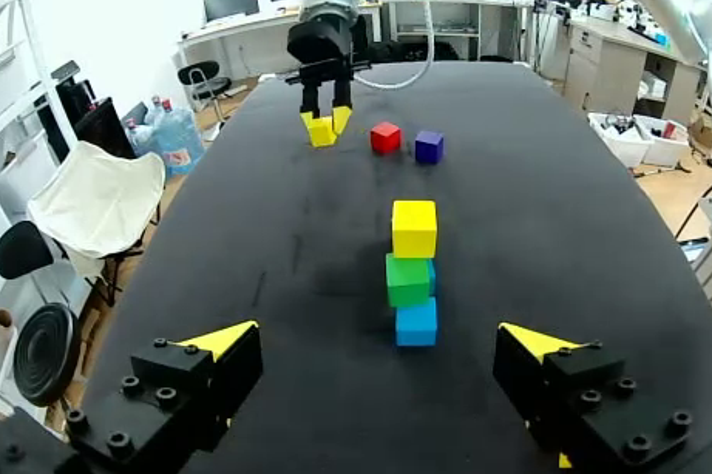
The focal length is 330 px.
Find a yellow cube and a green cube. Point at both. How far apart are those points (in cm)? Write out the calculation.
Yellow cube: pixel (414, 216), depth ≈ 23.2 cm
Green cube: pixel (408, 275), depth ≈ 23.0 cm
Difference in the image plane ≈ 4.2 cm
Depth difference = 23.2 − 23.0 = 0.2 cm
Distance = √(difference in the image plane² + depth difference²) = √(4.2² + 0.2²) = 4.2 cm
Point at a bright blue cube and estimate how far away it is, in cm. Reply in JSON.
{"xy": [417, 318], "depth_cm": 23.3}
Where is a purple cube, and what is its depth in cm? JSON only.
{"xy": [428, 141], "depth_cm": 41.1}
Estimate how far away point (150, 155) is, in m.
1.130
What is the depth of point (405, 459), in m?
0.180
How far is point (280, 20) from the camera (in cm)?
212.0
